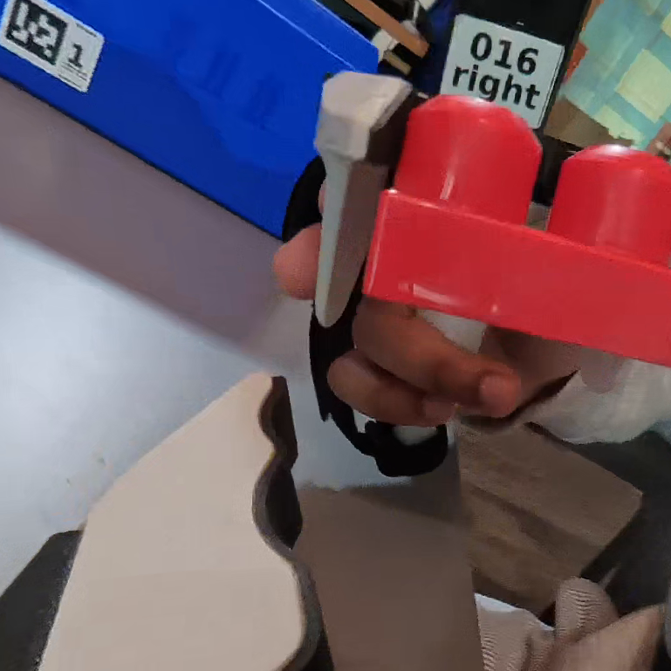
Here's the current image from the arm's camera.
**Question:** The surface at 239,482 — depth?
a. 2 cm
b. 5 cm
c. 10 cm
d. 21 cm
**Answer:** c

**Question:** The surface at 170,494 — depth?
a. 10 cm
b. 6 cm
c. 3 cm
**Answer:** a

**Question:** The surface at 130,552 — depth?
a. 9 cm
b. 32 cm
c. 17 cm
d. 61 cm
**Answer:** a

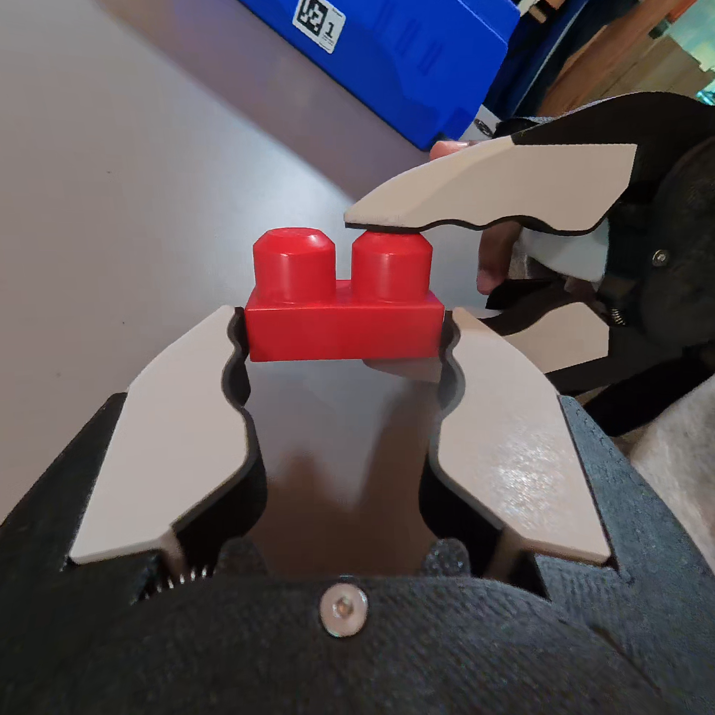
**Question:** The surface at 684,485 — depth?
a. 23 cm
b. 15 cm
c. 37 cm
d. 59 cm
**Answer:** a

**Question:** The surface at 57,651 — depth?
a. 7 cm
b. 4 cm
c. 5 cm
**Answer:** c

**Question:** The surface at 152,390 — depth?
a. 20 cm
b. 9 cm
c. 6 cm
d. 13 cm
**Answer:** b

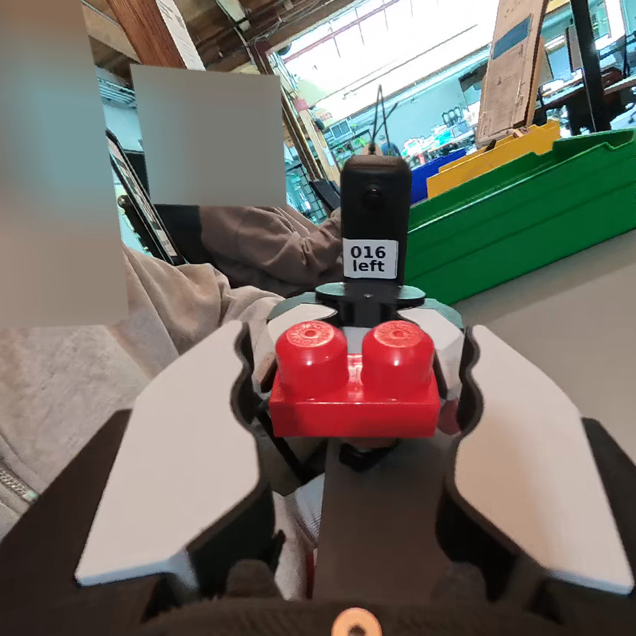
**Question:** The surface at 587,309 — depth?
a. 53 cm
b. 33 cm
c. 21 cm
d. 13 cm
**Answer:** b

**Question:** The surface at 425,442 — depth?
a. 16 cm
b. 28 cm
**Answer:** b

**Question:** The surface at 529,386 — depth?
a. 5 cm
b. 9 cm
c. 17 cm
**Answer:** b

